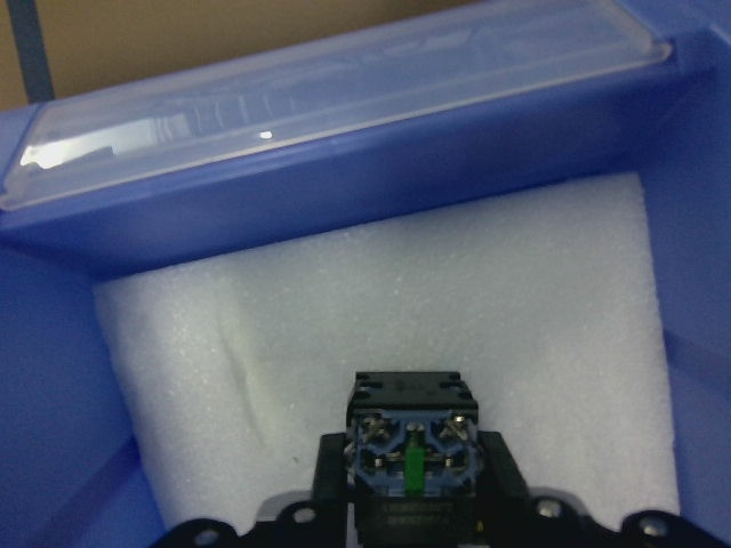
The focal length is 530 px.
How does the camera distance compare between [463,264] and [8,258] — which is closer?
[8,258]

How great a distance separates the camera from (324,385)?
0.549 ft

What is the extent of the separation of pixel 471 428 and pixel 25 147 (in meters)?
0.134

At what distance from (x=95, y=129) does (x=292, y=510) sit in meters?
0.103

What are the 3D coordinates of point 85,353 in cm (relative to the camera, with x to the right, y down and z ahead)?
(-8.4, 2.3, 15.7)

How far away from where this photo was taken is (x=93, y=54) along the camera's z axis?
0.181 meters

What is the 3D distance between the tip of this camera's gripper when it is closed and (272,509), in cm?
4.5

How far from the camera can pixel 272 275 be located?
0.164 meters

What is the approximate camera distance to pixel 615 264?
16.2 cm

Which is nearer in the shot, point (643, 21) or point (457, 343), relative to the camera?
point (643, 21)

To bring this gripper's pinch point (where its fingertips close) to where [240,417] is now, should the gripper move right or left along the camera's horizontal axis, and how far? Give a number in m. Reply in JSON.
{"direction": "left", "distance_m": 0.053}

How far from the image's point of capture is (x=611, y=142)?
0.481ft

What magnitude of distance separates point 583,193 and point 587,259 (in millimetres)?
20

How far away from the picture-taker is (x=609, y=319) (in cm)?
16.4

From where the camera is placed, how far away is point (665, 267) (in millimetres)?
156

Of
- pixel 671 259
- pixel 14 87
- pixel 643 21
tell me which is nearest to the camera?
pixel 643 21

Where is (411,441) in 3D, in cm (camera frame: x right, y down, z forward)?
(1.1, 4.4, 14.1)

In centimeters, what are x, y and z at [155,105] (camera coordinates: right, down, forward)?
(-5.4, -4.3, 13.4)

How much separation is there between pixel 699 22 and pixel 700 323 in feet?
0.253

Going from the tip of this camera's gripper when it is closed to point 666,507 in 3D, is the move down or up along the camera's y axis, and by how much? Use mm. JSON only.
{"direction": "down", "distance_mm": 19}

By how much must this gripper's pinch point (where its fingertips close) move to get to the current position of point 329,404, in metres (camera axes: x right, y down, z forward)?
(-0.025, -0.017, 0.008)

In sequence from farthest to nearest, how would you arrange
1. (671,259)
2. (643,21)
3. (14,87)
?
(14,87) > (671,259) > (643,21)

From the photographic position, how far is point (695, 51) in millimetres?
117

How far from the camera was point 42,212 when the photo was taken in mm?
125

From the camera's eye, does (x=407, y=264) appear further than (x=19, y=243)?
Yes

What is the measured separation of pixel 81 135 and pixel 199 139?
0.032m

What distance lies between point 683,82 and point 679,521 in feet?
0.314
